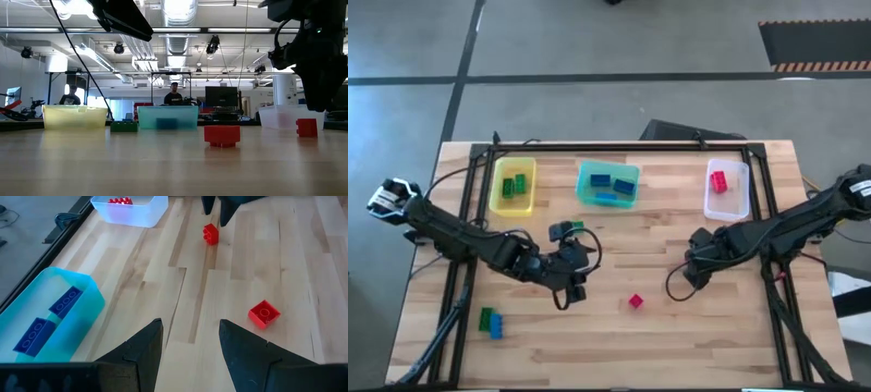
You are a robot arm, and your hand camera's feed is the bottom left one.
Question: how far r the fingers from the teal bin near (82,299)
Answer: Estimated at 240 millimetres.

